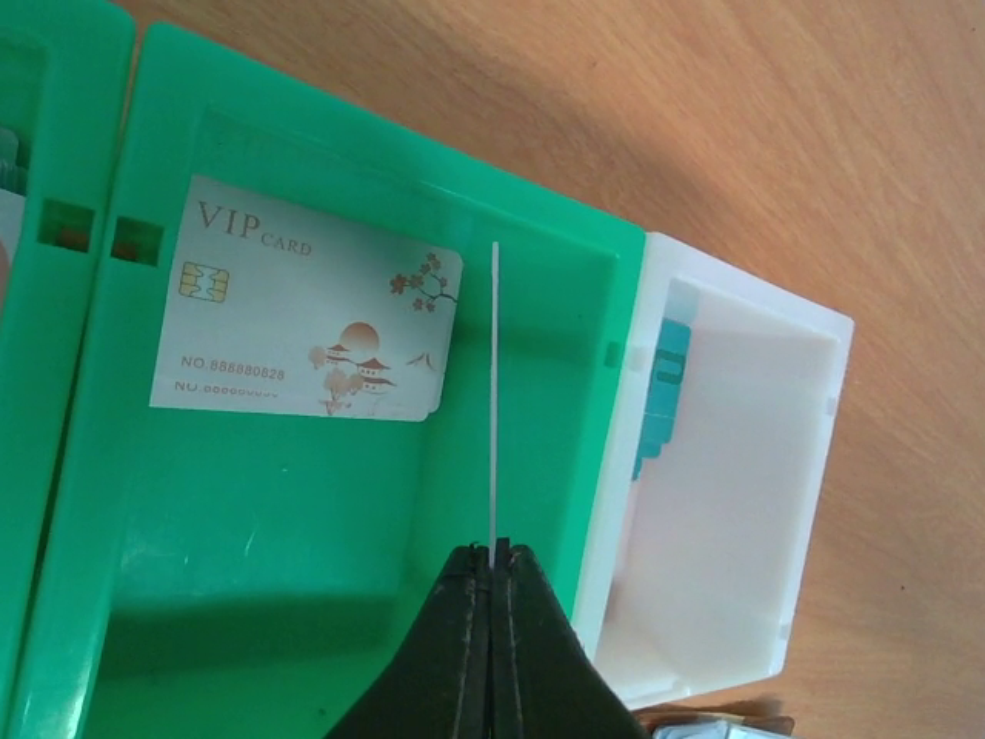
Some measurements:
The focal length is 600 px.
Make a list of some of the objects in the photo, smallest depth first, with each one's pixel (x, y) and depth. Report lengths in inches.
teal plastic object: [65, 66]; 3.5 in
teal plastic object: [205, 575]; 7.2 in
white plastic bin: [690, 581]; 10.2 in
teal plastic object: [667, 376]; 10.5 in

